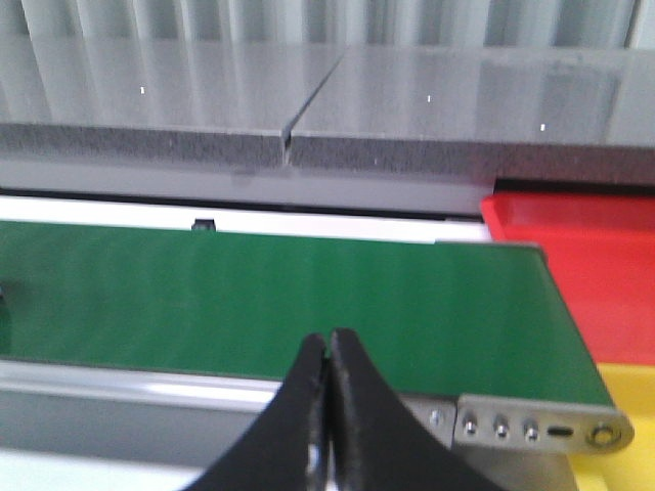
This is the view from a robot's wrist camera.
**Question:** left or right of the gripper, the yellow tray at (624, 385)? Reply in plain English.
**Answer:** To bring the tool in line with the yellow tray at (624, 385), nudge it right.

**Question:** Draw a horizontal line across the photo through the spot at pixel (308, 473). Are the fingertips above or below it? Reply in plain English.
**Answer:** The fingertips appear above the spot at pixel (308, 473) in the photo.

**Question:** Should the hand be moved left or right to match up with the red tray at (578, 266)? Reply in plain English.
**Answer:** Relative to the gripper, the red tray at (578, 266) is on the right.

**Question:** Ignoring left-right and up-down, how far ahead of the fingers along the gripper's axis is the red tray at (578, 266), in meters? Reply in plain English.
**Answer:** Depth-wise, along the approach, the red tray at (578, 266) lies in front of the fingers by 0.338 m.

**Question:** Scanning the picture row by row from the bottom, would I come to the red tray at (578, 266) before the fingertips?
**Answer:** No.

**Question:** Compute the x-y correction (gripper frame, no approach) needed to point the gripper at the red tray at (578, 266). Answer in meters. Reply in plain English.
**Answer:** In the gripper frame, pointing the fingers straight at the red tray at (578, 266) calls for a shift of 0.233 m to the right and 0.124 m down.

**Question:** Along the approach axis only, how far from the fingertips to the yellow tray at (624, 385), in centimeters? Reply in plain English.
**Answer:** For the fingertips to be even with the yellow tray at (624, 385), the arm must advance 16.7 cm.

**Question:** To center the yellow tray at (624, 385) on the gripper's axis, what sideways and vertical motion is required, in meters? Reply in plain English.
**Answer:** To center the yellow tray at (624, 385) on the tool axis, the gripper moves 0.183 m to the right and 0.128 m down.

